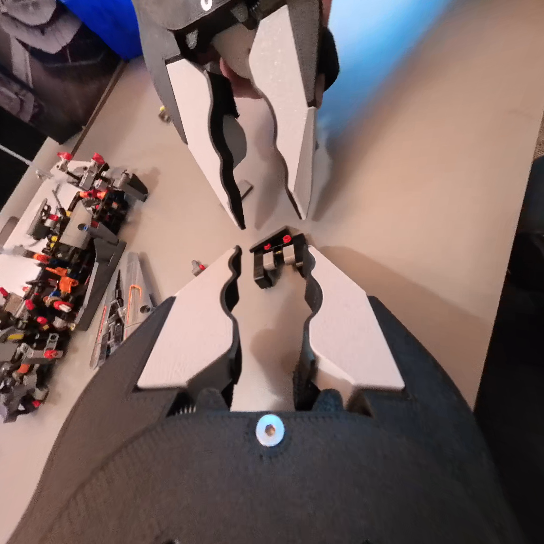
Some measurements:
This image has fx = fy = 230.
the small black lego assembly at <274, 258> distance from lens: 164 mm.
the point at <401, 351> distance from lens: 71 mm.
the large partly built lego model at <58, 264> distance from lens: 247 mm.
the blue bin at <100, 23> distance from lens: 376 mm.
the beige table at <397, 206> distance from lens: 151 mm.
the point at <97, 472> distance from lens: 43 mm.
